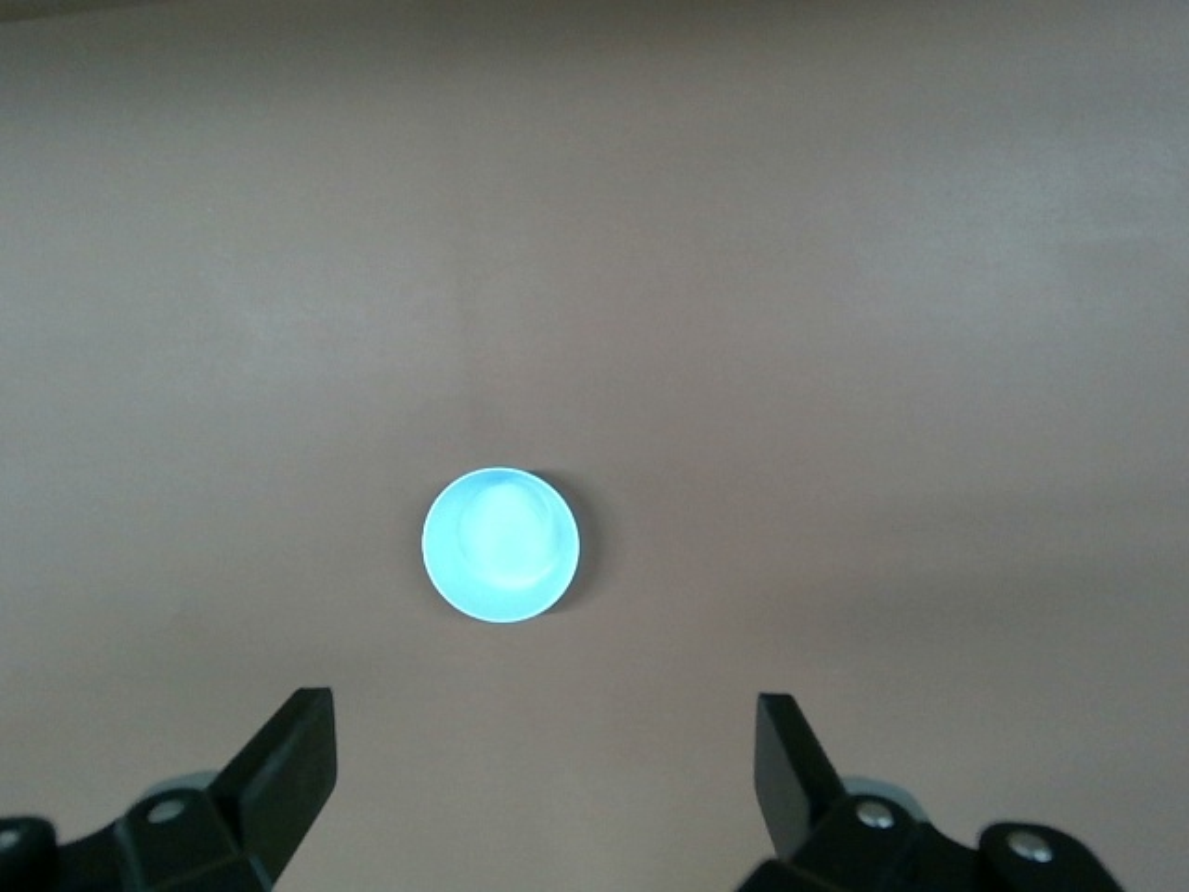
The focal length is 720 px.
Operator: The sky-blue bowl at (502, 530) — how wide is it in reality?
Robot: That'd be about 12.3 centimeters.
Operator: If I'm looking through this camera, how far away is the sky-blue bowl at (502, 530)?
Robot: Around 58.3 centimeters.
